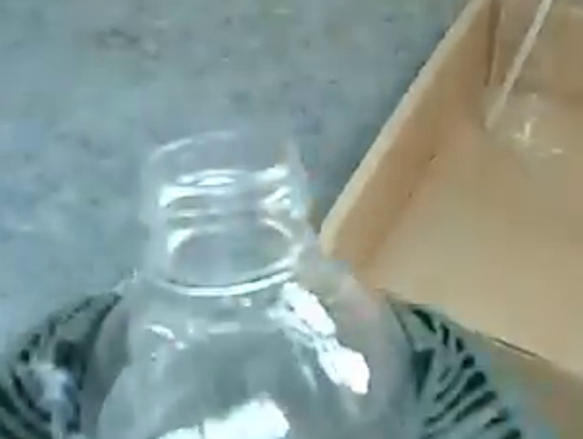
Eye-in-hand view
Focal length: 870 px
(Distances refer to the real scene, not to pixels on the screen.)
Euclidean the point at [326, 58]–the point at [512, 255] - 12.5 centimeters
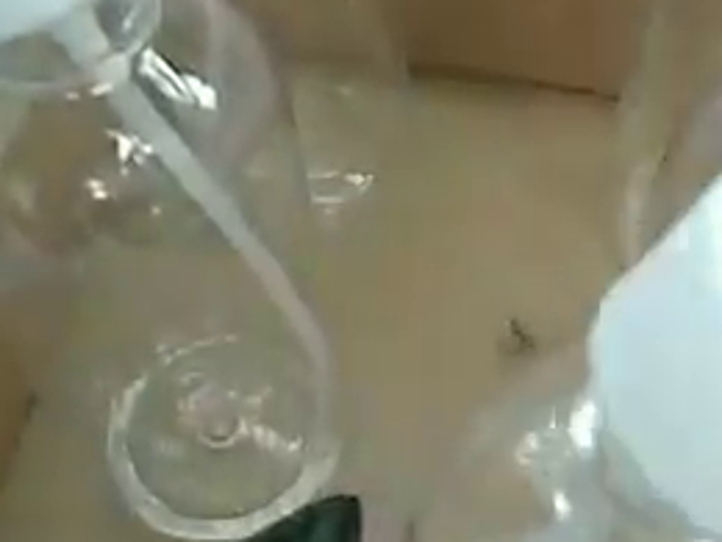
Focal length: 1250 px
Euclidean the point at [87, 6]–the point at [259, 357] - 6.9 centimeters
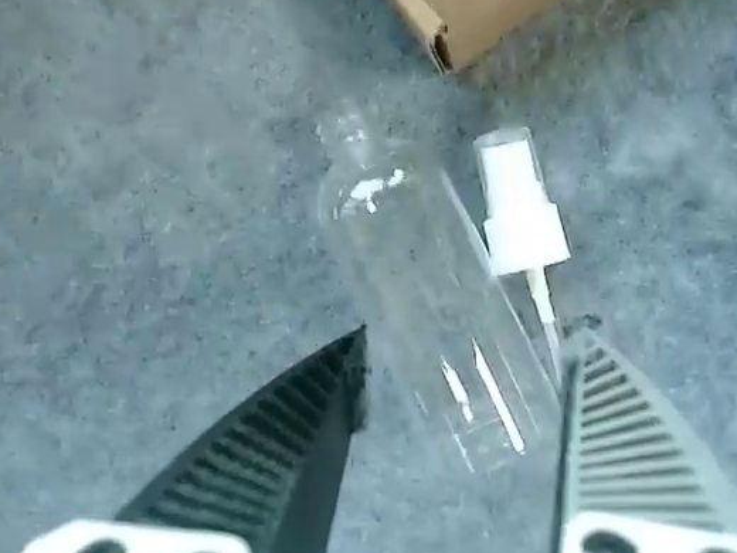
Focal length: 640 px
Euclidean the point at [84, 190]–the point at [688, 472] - 21.1 centimeters
